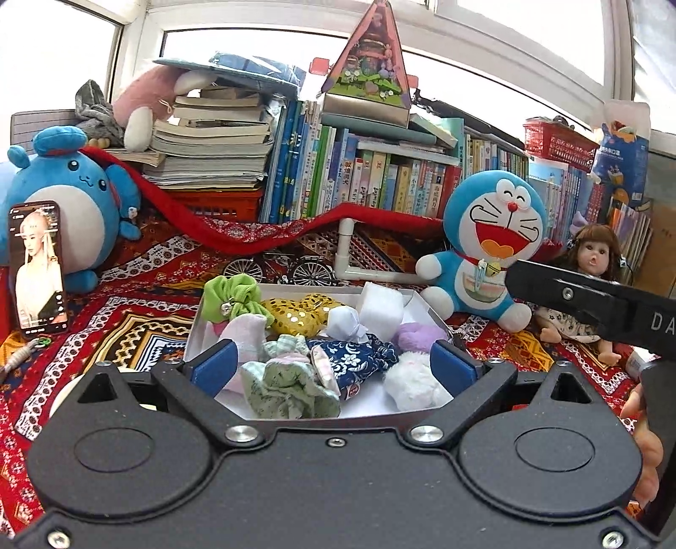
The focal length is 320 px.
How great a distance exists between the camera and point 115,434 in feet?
0.161

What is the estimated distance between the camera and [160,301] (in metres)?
0.387

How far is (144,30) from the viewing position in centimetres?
49.9

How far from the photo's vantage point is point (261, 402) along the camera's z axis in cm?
23.0

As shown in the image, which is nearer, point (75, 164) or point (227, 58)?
point (75, 164)

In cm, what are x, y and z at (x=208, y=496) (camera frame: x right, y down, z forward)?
(-2.2, 3.9, 4.0)

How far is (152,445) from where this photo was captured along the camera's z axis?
0.161 ft

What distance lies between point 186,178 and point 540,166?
77.5 centimetres

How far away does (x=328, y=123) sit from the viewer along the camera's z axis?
498 mm

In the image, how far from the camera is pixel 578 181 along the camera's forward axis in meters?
0.610

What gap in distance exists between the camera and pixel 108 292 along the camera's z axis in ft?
1.235

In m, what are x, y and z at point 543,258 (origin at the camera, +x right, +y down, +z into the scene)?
(0.427, -0.016, 0.549)

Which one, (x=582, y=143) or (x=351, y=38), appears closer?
(x=351, y=38)

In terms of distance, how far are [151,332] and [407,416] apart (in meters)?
0.289

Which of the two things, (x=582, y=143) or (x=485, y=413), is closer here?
(x=485, y=413)

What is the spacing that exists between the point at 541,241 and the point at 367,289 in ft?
0.950

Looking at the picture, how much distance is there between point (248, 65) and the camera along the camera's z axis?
57.0 cm

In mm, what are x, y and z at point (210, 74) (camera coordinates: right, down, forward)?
(-193, -295, 393)

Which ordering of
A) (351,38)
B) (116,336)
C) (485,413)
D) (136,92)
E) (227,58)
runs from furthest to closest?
1. (227,58)
2. (351,38)
3. (136,92)
4. (116,336)
5. (485,413)

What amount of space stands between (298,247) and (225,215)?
0.135 meters

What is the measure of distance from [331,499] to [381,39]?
2.267 ft

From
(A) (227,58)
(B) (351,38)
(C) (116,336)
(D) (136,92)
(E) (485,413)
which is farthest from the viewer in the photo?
(A) (227,58)

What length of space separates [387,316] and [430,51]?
0.658 m
